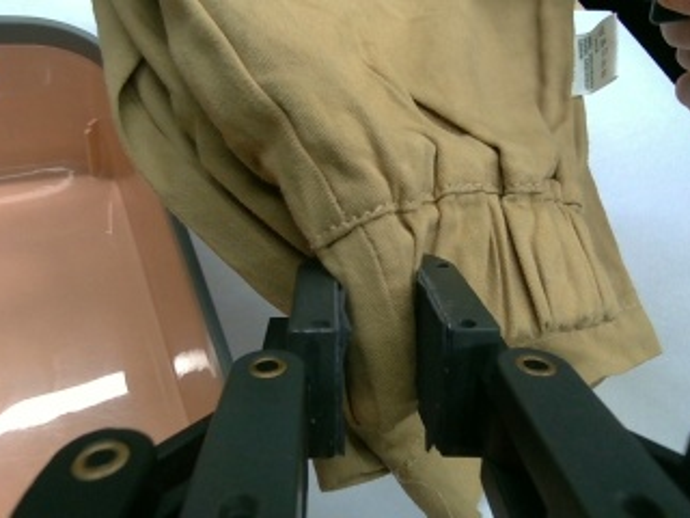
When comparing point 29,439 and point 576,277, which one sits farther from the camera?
point 29,439

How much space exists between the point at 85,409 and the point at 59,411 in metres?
0.011

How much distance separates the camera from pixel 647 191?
46.4 cm

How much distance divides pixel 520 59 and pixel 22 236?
0.824 feet

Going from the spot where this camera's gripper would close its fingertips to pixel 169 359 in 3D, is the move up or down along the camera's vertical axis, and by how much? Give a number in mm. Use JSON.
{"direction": "down", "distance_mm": 43}

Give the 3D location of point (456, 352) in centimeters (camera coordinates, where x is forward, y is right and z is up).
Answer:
(7.7, 1.8, -1.5)

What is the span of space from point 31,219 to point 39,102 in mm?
61

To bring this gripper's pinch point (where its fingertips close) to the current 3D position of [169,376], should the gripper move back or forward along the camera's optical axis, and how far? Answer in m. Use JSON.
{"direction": "forward", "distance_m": 0.118}

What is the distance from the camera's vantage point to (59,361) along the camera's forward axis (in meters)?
0.220

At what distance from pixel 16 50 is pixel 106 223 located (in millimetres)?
93

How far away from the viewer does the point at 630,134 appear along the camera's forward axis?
505mm

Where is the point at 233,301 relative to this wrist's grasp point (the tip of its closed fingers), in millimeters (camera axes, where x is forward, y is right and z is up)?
(153, -71, -17)

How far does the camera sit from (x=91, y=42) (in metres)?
0.213

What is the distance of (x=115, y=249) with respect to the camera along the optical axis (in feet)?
0.836

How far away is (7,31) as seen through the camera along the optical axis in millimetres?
200

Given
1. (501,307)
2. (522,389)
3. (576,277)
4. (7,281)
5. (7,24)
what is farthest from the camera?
(7,281)

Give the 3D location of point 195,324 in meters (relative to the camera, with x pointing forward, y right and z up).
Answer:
(0.179, -0.058, -0.025)

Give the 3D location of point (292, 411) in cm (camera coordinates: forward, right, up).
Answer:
(6.0, -0.7, -2.0)

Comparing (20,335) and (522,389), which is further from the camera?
(20,335)

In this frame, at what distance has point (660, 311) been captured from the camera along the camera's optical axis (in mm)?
384

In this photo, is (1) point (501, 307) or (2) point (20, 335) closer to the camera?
(1) point (501, 307)

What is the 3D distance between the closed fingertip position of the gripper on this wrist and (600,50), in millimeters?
144

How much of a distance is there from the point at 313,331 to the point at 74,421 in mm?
189

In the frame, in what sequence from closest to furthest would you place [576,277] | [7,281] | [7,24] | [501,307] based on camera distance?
[501,307] < [576,277] < [7,24] < [7,281]

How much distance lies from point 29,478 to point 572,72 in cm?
27.9

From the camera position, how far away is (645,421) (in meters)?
0.325

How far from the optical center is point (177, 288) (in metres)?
0.193
